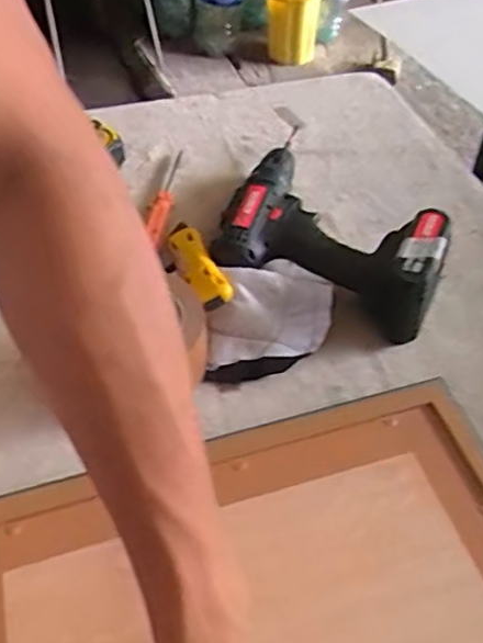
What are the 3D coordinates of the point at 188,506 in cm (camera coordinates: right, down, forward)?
(-2.3, 8.0, 28.6)

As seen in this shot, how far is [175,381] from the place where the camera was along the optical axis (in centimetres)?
27.9

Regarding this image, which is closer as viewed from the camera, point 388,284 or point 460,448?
point 460,448

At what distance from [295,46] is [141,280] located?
237.7 centimetres

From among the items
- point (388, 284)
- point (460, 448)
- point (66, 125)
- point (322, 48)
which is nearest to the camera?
point (66, 125)

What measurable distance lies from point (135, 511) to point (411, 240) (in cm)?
34.8

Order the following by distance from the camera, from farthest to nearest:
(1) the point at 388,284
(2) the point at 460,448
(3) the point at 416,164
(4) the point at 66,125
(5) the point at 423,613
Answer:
(3) the point at 416,164, (1) the point at 388,284, (2) the point at 460,448, (5) the point at 423,613, (4) the point at 66,125

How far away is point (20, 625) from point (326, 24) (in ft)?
8.555

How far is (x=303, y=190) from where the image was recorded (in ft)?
2.352

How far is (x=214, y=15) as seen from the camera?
2485 millimetres

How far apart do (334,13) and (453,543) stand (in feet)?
8.218

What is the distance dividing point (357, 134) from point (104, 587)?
0.600m

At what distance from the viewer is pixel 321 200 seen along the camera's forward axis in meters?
0.696

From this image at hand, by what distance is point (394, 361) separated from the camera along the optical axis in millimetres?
542

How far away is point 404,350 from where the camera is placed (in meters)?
0.552

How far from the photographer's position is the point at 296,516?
439 millimetres

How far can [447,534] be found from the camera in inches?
16.87

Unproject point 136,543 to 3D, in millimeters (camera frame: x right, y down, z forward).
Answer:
(-46, 97, 288)

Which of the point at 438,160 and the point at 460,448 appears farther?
the point at 438,160

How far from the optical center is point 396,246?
0.552 m

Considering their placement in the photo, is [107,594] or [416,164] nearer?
[107,594]

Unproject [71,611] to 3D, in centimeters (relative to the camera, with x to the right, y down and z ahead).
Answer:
(-10.2, 17.4, 40.0)

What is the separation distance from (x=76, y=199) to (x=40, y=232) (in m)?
0.019
